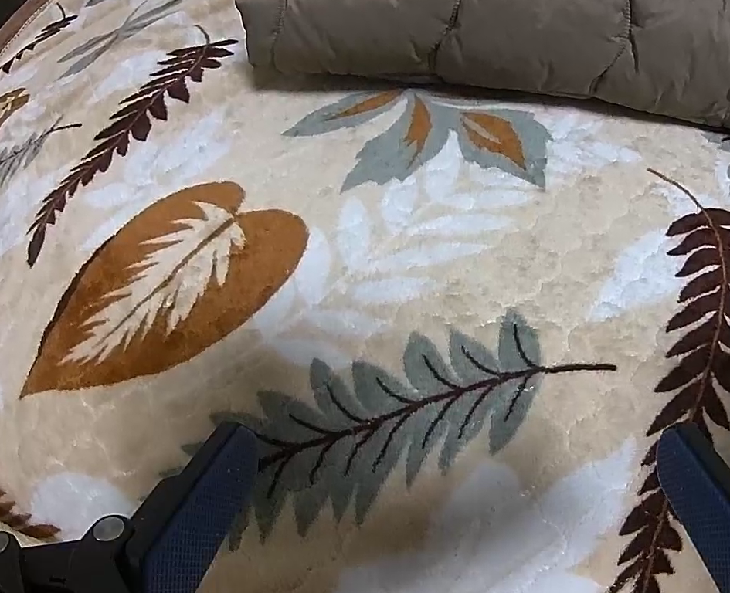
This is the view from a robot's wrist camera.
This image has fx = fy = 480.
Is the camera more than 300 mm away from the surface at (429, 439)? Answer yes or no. No.
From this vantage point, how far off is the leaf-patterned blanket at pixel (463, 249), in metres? About 0.222 m from the camera.
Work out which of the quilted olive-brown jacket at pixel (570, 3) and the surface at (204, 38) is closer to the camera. The quilted olive-brown jacket at pixel (570, 3).
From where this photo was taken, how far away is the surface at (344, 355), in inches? The camera is 7.9 in from the surface at (344, 355).
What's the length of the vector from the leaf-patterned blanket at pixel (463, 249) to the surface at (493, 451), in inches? Somewhere around 3.8 in.
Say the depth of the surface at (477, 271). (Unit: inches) 8.4 in from the camera.
